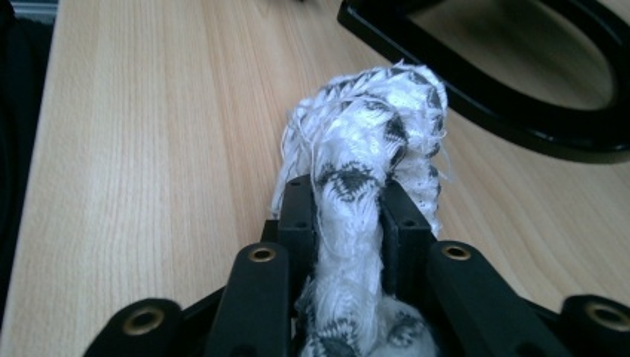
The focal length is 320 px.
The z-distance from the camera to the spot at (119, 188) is 14.4 centimeters.
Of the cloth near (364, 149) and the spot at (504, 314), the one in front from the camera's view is the spot at (504, 314).
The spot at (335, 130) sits 9.8 centimeters from the camera.
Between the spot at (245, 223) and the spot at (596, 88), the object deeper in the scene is the spot at (596, 88).
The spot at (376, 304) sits 7.0 centimeters from the camera.
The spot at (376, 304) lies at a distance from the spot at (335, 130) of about 5.1 centimeters.
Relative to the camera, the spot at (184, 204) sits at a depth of 14.6 centimeters.
